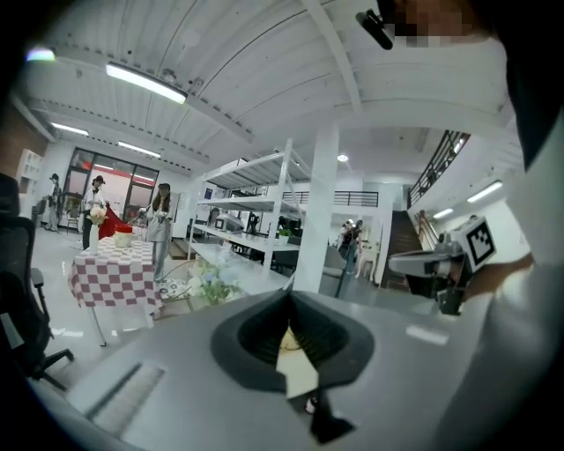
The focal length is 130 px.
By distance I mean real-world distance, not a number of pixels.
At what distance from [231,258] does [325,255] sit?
1.362m

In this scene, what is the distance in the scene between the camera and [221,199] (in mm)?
1598

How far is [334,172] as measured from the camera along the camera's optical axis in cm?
140.5

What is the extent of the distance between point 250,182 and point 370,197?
637.7 centimetres

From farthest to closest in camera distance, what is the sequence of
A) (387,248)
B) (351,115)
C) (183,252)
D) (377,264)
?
(183,252) → (377,264) → (387,248) → (351,115)

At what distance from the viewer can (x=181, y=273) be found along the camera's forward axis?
7.055 ft

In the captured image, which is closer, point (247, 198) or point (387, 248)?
point (247, 198)

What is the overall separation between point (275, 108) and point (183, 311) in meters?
2.975

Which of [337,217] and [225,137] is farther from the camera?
[337,217]

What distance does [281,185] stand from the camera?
106.3 cm

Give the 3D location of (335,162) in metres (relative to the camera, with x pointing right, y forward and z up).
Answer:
(0.591, 1.428, 0.733)

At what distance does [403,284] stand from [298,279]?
106.46 inches

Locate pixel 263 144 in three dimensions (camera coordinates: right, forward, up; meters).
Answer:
(-0.373, 2.118, 1.425)

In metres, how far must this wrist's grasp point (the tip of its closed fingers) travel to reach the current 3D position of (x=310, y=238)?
1.250

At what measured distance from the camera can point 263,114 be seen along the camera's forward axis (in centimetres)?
170.0

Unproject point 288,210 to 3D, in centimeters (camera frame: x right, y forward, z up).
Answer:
(4.3, 159.5, 16.5)

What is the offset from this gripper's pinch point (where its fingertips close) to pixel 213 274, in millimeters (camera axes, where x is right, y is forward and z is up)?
(-229, 259, -102)

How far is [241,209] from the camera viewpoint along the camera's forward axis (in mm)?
2145

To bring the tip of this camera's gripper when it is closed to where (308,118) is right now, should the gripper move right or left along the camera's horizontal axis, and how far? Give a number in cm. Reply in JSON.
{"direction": "right", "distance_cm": 33.8}

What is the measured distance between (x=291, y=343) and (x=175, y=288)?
117.1 centimetres

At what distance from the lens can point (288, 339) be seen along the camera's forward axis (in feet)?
1.508

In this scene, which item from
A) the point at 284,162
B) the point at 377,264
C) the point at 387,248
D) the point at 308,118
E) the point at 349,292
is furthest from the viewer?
the point at 377,264

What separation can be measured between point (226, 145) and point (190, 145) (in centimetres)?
102.1

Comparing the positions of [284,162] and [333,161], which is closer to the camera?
[284,162]

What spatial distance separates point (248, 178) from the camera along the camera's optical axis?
185.0 centimetres

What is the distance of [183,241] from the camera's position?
3.917 meters

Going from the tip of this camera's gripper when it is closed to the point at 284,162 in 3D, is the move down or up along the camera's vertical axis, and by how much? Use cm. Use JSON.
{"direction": "up", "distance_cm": 58.6}
